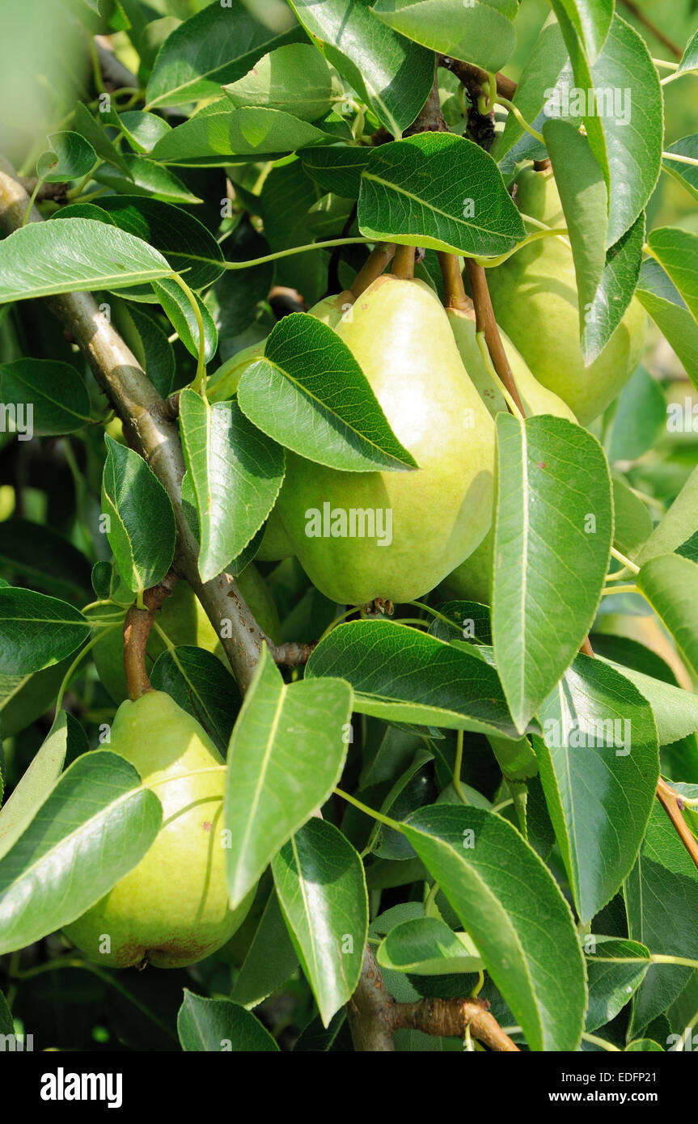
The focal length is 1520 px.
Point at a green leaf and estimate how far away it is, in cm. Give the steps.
Pixel: (547, 553)
Opposite edges: (522, 731), (557, 418)
Size in the image = √((557 − 522)² + (731 − 418)²) = 315 px
Actual size ≈ 8.4 cm
Depth = focal length × actual size ÷ size in the image = 1520 × 8.4 ÷ 315 = 40.5 cm
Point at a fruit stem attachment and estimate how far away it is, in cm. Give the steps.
Pixel: (490, 328)
Opposite edges: (467, 258), (522, 416)
Size in the image = √((522 − 467)² + (416 − 258)²) = 167 px
Actual size ≈ 5.2 cm
Depth = focal length × actual size ÷ size in the image = 1520 × 5.2 ÷ 167 = 47.3 cm
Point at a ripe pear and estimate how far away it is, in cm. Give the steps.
Pixel: (426, 432)
Opposite edges: (374, 598), (426, 285)
Size in the image = √((426 − 374)² + (598 − 285)²) = 317 px
Actual size ≈ 9.1 cm
Depth = focal length × actual size ÷ size in the image = 1520 × 9.1 ÷ 317 = 43.6 cm
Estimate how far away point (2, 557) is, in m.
0.627
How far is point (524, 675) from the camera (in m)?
0.387
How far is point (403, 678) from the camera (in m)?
0.423
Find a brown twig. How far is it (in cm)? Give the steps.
Pixel: (415, 1015)
Opposite edges: (349, 1003), (513, 1042)
Size in the image = √((513 − 349)² + (1042 − 1003)²) = 169 px
Actual size ≈ 4.9 cm
Depth = focal length × actual size ÷ size in the image = 1520 × 4.9 ÷ 169 = 44.1 cm
